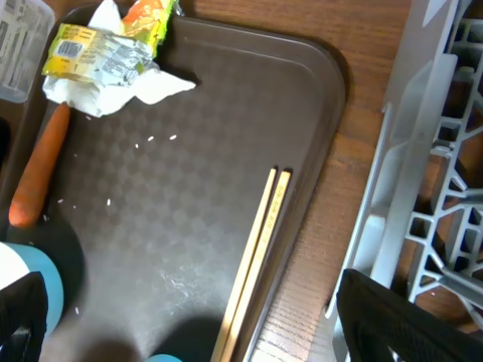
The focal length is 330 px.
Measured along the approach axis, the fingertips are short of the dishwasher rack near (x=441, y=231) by 112 mm.
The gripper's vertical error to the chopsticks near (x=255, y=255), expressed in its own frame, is 95 mm down.
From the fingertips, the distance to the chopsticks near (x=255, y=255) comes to 177 mm.
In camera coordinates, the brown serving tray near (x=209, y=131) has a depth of 287 mm.
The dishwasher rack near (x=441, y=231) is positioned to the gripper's right.
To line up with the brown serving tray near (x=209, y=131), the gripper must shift right.
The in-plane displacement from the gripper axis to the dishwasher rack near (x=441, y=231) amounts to 163 mm right and 51 mm down.
